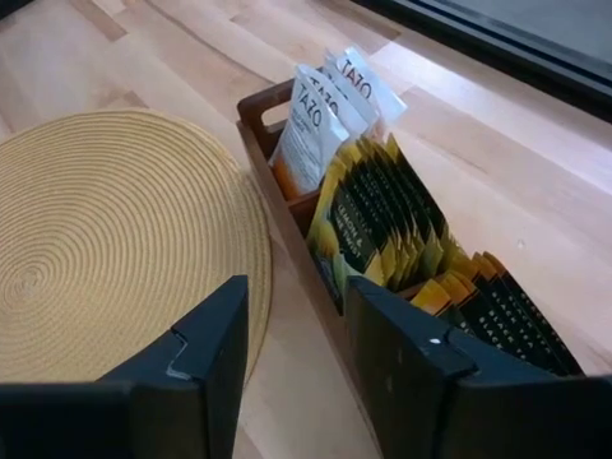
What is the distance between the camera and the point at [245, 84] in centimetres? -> 37.9
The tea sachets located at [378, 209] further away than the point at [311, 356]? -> No.
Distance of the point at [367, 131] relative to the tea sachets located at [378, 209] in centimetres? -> 5.1
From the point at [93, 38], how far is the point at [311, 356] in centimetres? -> 44.5
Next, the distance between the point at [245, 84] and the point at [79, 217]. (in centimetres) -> 18.7
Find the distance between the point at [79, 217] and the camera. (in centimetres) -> 32.1
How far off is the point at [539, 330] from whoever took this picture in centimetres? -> 16.5
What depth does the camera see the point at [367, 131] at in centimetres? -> 22.8
